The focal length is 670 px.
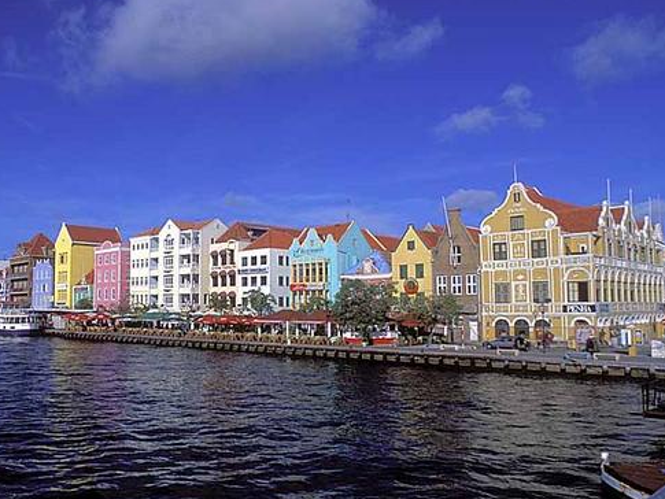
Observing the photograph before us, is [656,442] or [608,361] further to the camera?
[608,361]

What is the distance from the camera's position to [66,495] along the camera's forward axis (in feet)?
60.3

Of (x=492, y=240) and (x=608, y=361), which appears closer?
(x=608, y=361)

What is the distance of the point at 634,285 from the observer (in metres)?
67.8

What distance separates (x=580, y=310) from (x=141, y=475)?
158 feet

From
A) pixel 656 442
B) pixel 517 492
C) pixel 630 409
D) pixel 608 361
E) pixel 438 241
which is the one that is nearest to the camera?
pixel 517 492

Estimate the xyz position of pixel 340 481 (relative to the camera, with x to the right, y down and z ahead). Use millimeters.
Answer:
(244, 7091, 20314)

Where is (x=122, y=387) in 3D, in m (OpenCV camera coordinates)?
(-13.02, 8.56, 40.61)

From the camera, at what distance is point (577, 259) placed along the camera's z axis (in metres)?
60.3

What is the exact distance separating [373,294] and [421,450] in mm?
40911

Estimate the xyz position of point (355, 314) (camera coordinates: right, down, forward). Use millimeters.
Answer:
(2193, 6232, 63899)

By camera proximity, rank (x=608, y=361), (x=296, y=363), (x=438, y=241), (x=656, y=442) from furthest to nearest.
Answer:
(x=438, y=241), (x=296, y=363), (x=608, y=361), (x=656, y=442)

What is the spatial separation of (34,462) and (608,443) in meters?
20.6

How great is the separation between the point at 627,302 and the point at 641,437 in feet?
138

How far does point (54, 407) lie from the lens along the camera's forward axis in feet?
107

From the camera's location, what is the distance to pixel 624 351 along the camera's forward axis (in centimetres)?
5451

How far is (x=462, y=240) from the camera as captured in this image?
2744 inches

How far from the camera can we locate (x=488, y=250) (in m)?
66.2

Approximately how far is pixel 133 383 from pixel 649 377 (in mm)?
32675

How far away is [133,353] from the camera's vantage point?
69654 mm

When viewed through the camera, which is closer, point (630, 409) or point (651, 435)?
point (651, 435)

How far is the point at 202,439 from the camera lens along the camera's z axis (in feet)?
83.9

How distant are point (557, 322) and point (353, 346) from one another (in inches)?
727
